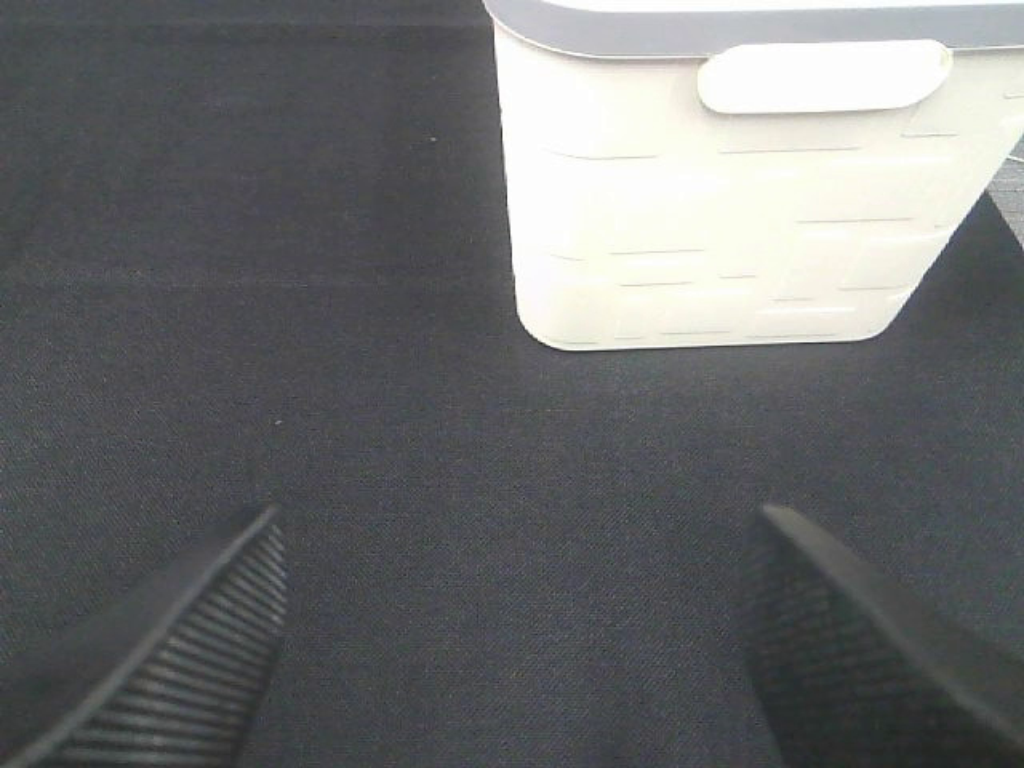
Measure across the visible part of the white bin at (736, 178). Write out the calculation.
Real span ≈ 19.6 cm
Opposite edges: (506, 176), (992, 176)
Apparent span = 992 − 506 = 486 px
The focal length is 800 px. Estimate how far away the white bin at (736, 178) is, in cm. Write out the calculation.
Depth = focal length × real span / apparent span = 800 × 19.6 / 486 = 32.3 cm
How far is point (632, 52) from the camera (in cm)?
26.6
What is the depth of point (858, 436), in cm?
39.4
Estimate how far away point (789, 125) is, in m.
0.30
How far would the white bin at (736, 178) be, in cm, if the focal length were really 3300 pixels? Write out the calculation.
Depth = focal length × real span / apparent span = 3300 × 19.6 / 486 = 133.1 cm
